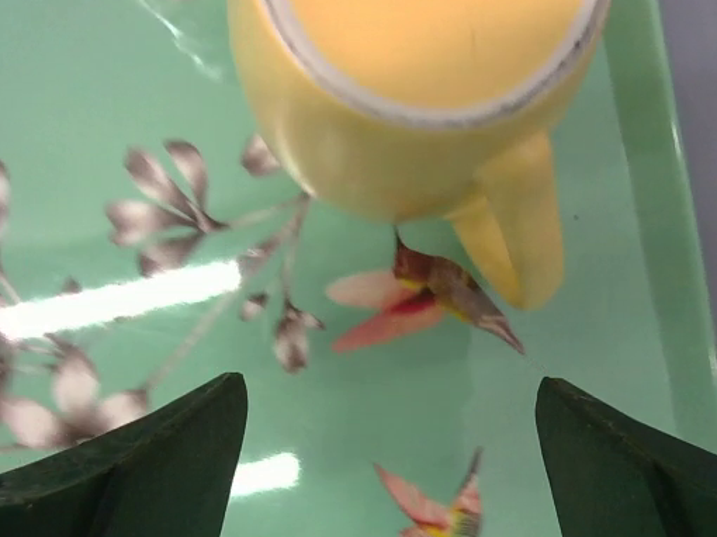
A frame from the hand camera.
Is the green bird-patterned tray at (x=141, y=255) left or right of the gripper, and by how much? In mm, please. 83 millimetres to the left.
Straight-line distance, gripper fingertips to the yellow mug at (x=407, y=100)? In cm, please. 8.2 centimetres.
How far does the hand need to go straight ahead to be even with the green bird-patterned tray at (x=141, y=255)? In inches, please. 2.0 inches.
